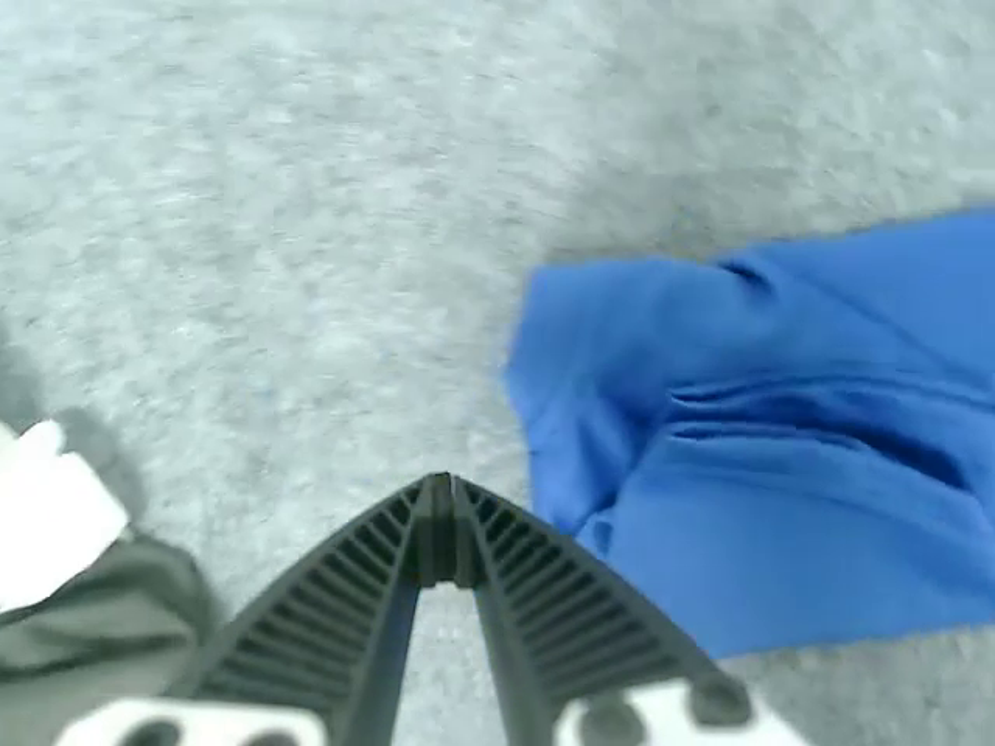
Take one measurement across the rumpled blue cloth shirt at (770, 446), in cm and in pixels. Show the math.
Real size: about 12.1 cm
Endpoints: (744, 249), (797, 643)
Size in the image = sqrt((797 - 744)^2 + (643 - 249)^2) = 398 px
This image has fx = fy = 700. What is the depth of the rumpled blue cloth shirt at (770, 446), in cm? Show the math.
Depth = focal length * real size / size in the image = 700 * 12.1 / 398 = 21.3 cm
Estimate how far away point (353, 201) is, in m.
0.246
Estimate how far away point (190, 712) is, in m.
0.073
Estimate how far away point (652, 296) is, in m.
0.201
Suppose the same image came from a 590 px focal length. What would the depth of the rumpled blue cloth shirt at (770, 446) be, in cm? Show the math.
Depth = focal length * real size / size in the image = 590 * 12.1 / 398 = 17.9 cm
